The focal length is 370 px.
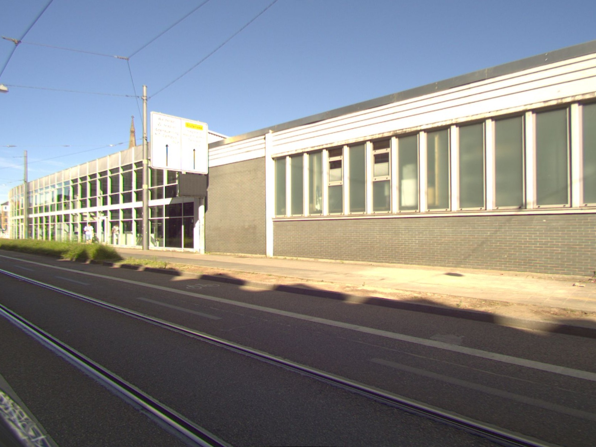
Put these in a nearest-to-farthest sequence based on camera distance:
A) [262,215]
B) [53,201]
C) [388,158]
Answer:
[388,158]
[262,215]
[53,201]

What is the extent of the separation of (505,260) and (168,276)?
10.5 meters

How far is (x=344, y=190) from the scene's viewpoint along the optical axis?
1431 cm

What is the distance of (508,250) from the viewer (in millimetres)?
10466

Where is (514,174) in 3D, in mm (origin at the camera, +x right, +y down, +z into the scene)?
(6143, -1361, 10478)

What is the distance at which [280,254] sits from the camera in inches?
654

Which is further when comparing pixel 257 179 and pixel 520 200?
pixel 257 179

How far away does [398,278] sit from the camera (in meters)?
10.6

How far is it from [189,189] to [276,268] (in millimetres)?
32670

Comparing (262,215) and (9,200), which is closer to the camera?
(262,215)

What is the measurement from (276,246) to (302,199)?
2.52m

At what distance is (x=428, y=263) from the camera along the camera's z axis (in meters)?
12.0

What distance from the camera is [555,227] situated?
31.9 ft

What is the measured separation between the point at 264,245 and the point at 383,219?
6304 millimetres

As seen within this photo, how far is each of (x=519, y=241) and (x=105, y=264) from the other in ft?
55.5

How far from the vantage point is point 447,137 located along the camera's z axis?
11.8 m

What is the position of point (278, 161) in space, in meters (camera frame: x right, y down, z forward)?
(-0.87, -2.74, 16.82)

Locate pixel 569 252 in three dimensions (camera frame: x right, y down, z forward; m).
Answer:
(7.03, 0.73, 9.53)

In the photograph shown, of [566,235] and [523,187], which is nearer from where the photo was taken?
[566,235]

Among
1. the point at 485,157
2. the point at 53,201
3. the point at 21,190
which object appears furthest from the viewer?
the point at 21,190

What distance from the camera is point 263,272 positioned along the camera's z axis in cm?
1260

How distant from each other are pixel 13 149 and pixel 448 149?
71.1 feet

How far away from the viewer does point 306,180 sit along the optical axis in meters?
15.6
